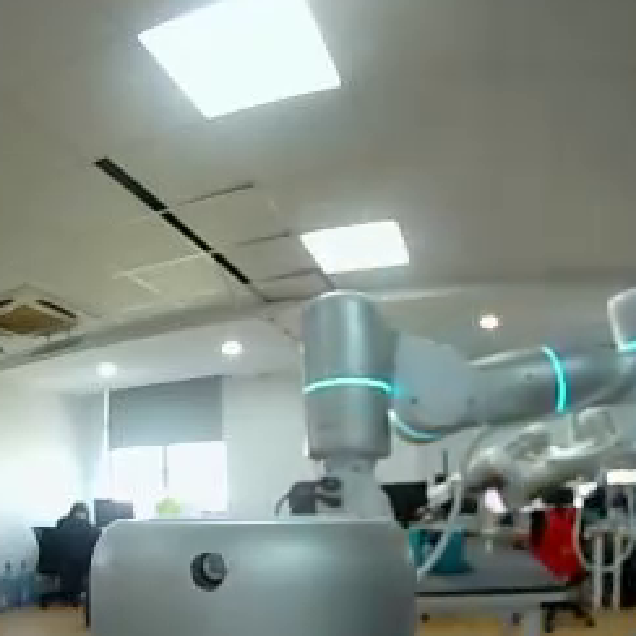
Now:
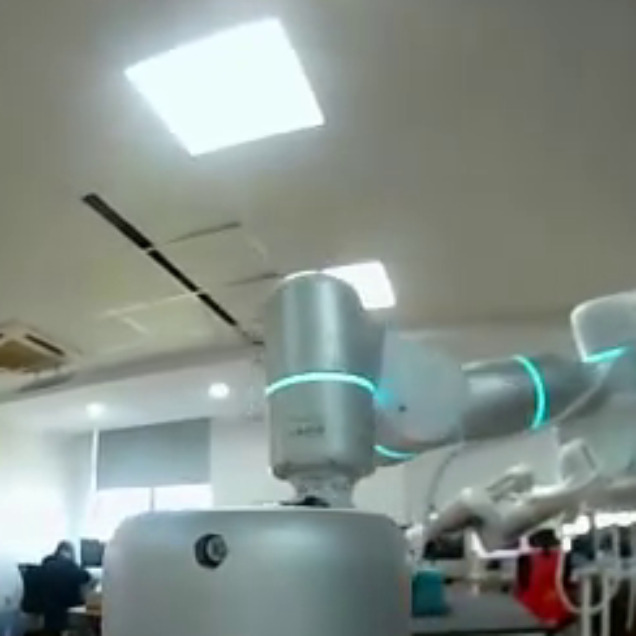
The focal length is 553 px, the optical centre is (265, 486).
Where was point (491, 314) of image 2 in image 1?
[504, 272]
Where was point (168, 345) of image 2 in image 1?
[180, 304]
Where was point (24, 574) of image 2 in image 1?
[39, 537]
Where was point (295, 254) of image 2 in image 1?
[311, 215]
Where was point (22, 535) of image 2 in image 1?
[36, 496]
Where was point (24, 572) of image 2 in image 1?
[39, 534]
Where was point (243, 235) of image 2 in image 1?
[258, 196]
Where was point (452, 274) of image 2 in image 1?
[466, 233]
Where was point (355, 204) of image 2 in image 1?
[370, 164]
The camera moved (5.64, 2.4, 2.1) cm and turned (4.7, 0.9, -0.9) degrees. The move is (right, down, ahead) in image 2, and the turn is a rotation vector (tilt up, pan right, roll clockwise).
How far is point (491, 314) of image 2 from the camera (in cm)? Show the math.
Match in image 1: (504, 272)
Lens distortion: too large to triangulate
Estimated depth ≈ 362.5 cm
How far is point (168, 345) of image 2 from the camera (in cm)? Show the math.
Match in image 1: (180, 304)
Lens distortion: too large to triangulate
Estimated depth ≈ 428.1 cm
